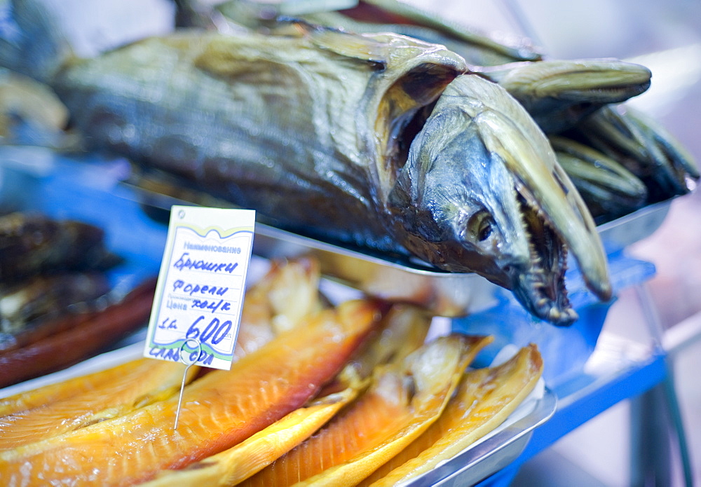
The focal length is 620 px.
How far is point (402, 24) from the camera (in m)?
0.41
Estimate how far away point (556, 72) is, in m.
0.32
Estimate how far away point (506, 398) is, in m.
0.30
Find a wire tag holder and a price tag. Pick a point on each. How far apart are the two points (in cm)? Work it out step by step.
Wire tag holder: at (188, 364), depth ≈ 30.1 cm
Price tag: at (201, 286), depth ≈ 30.5 cm
Offset across the image ≈ 3.8 cm
Depth offset = 30.5 - 30.1 = 0.4 cm
Straight-line distance = √(offset across the image² + depth offset²) = √(3.8² + 0.4²) = 3.8 cm
